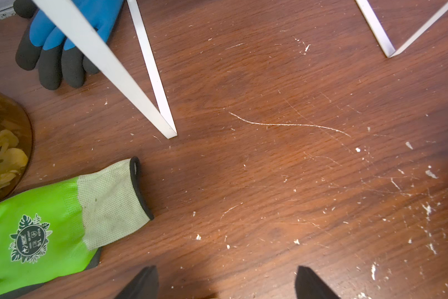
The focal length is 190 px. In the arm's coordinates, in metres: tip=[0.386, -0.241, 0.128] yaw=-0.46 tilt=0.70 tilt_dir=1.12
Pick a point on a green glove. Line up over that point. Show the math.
Green glove: pixel (34, 240)
Going straight down, the gripper lands at: (223, 237)
Offset right in the image ≈ -0.193 m
Offset up in the image ≈ -0.001 m
Image right, in the arm's axes = (cos(yaw), sin(yaw)) = (cos(-0.46), sin(-0.46)) = (0.896, -0.444)
Image up, in the arm's axes = (-sin(yaw), cos(yaw)) = (0.444, 0.896)
Move = offset right × image right + offset up × image up = -0.193 × (0.896, -0.444) + (-0.001) × (0.444, 0.896) = (-0.173, 0.085) m
New position = tip + move = (0.386, -0.241) + (-0.173, 0.085) = (0.213, -0.156) m
Length of the move = √((-0.173)² + 0.085²) = 0.193 m
Lined up before the move (within 0.02 m)? 0.193 ≥ 0.02, so no
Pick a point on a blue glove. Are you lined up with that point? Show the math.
Blue glove: pixel (63, 62)
Going straight down, the gripper lands at: (223, 237)
Offset right in the image ≈ -0.181 m
Offset up in the image ≈ 0.180 m
Image right, in the arm's axes = (cos(yaw), sin(yaw)) = (cos(-0.46), sin(-0.46)) = (0.896, -0.444)
Image up, in the arm's axes = (-sin(yaw), cos(yaw)) = (0.444, 0.896)
Move = offset right × image right + offset up × image up = -0.181 × (0.896, -0.444) + 0.180 × (0.444, 0.896) = (-0.082, 0.242) m
New position = tip + move = (0.386, -0.241) + (-0.082, 0.242) = (0.304, 0.001) m
Length of the move = √((-0.082)² + 0.242²) = 0.256 m
Lined up (within 0.02 m)? 0.256 ≥ 0.02, so no
